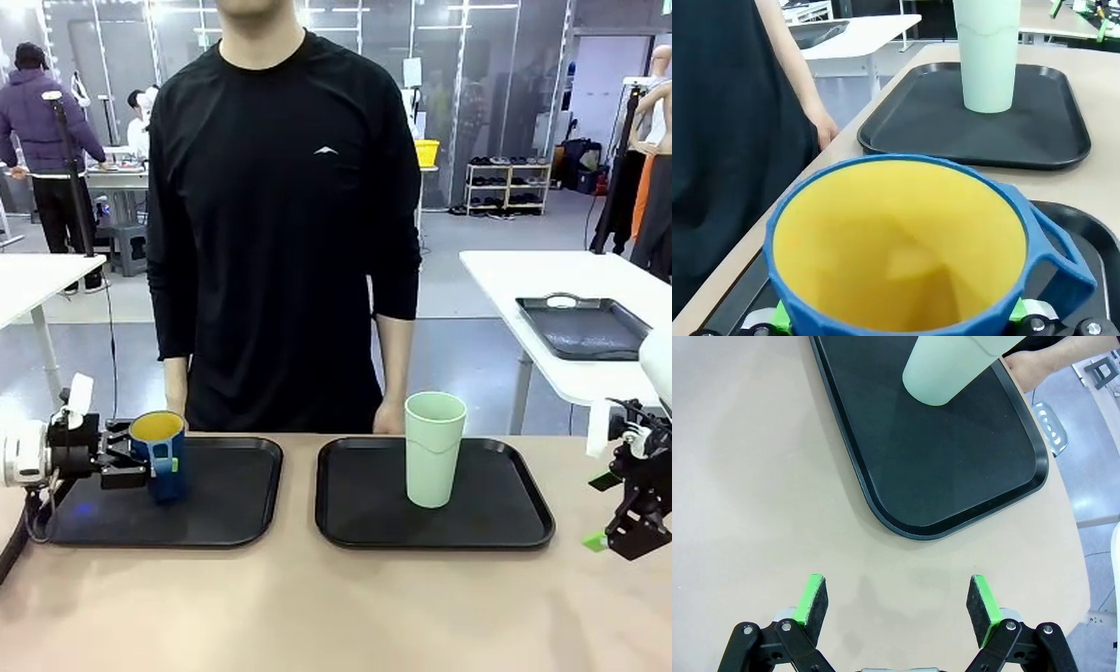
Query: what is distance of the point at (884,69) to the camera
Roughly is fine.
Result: 3584mm.
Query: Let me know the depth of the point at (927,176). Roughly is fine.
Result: 130mm.
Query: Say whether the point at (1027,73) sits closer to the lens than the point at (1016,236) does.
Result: No.
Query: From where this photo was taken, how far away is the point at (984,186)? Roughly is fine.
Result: 119mm.
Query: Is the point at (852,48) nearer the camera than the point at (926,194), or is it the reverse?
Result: The point at (926,194).
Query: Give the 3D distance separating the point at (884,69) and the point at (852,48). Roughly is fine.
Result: 2730mm.
